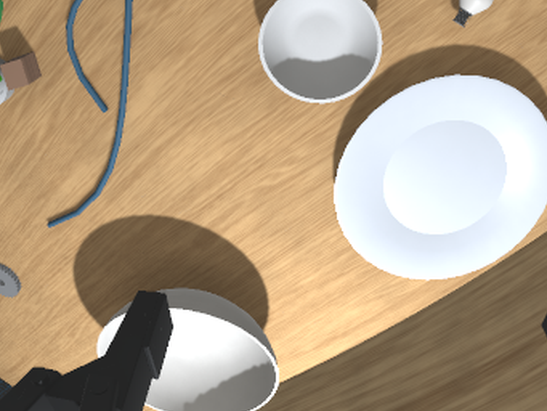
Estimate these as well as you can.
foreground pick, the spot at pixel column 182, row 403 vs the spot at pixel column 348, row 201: the spot at pixel column 348, row 201
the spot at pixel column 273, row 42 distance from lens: 326mm
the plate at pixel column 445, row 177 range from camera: 392mm
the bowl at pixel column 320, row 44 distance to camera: 335mm
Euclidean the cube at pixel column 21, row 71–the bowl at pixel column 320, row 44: 246mm
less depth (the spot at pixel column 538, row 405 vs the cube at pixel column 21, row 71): the cube at pixel column 21, row 71
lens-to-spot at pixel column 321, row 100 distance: 335mm
